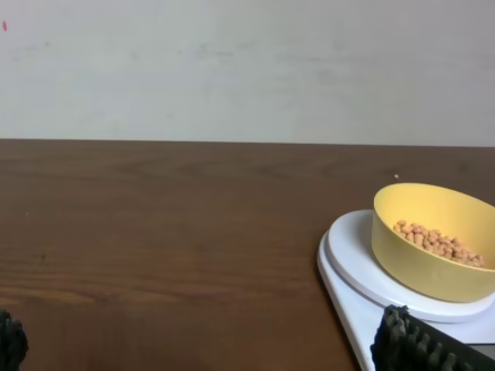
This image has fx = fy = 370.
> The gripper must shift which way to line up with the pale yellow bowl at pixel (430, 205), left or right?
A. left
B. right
B. right
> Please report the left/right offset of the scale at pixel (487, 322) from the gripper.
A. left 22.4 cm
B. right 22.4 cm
B. right 22.4 cm
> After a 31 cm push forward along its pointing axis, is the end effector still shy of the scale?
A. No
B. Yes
A. No
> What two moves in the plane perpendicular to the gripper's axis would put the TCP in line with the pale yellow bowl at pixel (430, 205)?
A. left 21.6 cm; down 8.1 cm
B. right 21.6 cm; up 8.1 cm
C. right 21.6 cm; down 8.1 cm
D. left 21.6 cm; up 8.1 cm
C. right 21.6 cm; down 8.1 cm
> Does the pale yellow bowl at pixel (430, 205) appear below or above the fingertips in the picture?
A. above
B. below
A. above
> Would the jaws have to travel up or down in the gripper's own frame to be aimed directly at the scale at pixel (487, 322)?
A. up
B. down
B. down
